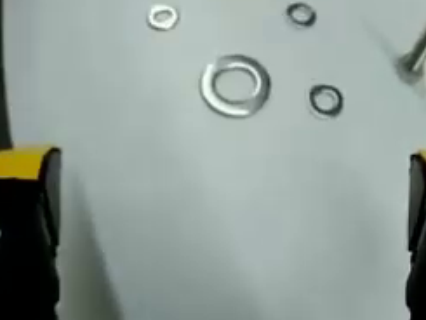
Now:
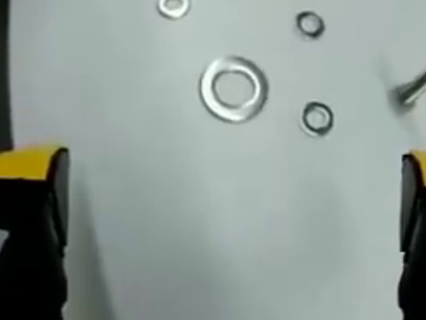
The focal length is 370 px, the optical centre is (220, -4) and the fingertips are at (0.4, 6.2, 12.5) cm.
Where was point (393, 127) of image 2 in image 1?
[406, 96]
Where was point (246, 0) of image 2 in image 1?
[233, 3]
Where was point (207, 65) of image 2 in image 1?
[205, 66]
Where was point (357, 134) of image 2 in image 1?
[368, 111]
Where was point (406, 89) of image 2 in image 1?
[409, 57]
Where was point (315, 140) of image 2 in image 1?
[326, 122]
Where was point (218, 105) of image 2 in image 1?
[221, 103]
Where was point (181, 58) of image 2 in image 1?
[177, 65]
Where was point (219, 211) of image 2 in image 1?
[237, 208]
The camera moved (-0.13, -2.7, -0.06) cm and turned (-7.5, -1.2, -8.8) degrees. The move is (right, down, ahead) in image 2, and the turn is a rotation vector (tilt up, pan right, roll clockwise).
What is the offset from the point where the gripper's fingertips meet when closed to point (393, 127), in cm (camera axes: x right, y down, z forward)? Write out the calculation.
Same point in image 1: (406, 96)
Lens distortion: large, but it has little effect on this depth
Without the rotation = (406, 96) rotated by (7.5, 1.2, 8.8) degrees = (396, 73)
Shift in y = 73 - 127 = -54 px
Pixels from centre = 73 - (-4) = 77 px
Depth = (focal length * move down - pixels from centre * move ahead) / shift = (370 * (-2.7) - 77 * (-0.06)) / (-54) = (-999 - (-4.62)) / (-54) = -994.38 / (-54) = 18.4 cm
Right of the camera ≈ 9.9 cm
Down from the camera ≈ 7.5 cm
Offset = (right, down, depth) - fingertips = (9.9, 7.5, 18.4) - (0.4, 6.2, 12.5) = (9.5, 1.3, 5.9) cm
Is that point where the fingertips would close? no
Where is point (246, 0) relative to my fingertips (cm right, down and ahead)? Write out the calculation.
Same point in image 1: (233, 3)
Lens distortion: small
Without the rotation = (233, 3) rotated by (7.5, 1.2, 8.8) degrees = (243, -43)
Shift in y = -43 - 0 = -43 px
Pixels from centre = -43 - (-4) = -39 px
Depth = (focal length * move down - pixels from centre * move ahead) / shift = (370 * (-2.7) - (-39) * (-0.06)) / (-43) = (-999 - 2.34) / (-43) = -1001.34 / (-43) = 23.3 cm
Right of the camera = (x - centre x) * depth / focal length = (246 - 220) * 23.3 / 370 = 1.6 cm
Down from the camera = (y - centre y) * depth / focal length = (0 - (-4)) * 23.3 / 370 = 0.3 cm
Offset = (right, down, depth) - fingertips = (1.6, 0.3, 23.3) - (0.4, 6.2, 12.5) = (1.2, -5.9, 10.8) cm
Is that point where the fingertips would close? no
